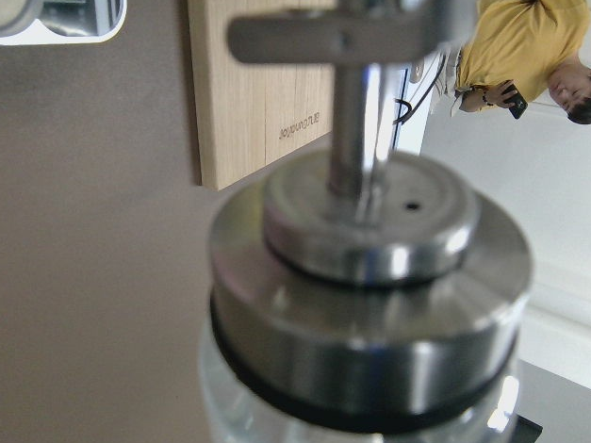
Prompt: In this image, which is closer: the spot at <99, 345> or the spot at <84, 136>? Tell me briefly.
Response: The nearer one is the spot at <84, 136>.

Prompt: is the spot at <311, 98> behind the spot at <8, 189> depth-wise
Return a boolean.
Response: True

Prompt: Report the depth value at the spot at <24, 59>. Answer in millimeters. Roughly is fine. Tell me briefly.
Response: 212 millimeters from the camera.

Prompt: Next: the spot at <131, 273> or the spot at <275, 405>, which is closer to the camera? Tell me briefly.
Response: That's the spot at <275, 405>.

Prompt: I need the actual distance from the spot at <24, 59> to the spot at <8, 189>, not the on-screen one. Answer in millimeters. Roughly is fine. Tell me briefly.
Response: It's about 66 millimeters.

